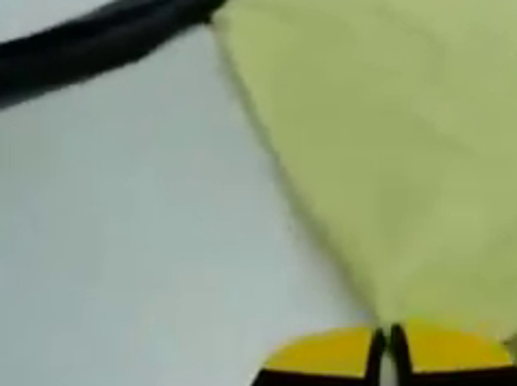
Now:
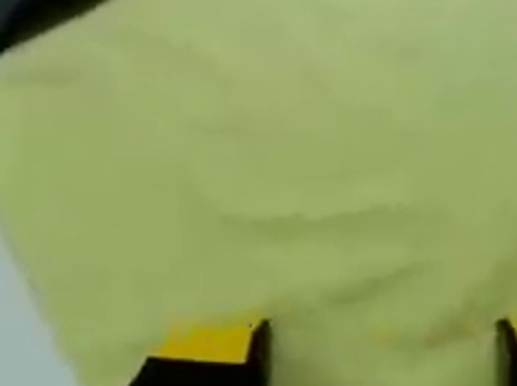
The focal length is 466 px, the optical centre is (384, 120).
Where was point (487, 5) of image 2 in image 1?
out of view
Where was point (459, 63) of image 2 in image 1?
out of view
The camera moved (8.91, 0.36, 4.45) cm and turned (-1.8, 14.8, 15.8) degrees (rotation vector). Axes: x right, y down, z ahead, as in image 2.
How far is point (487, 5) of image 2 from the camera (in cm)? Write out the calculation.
Same point in image 1: out of view, so can't triangulate
Estimated depth ≈ 25.4 cm
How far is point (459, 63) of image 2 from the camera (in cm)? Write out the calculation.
Same point in image 1: out of view, so can't triangulate
Estimated depth ≈ 21.8 cm
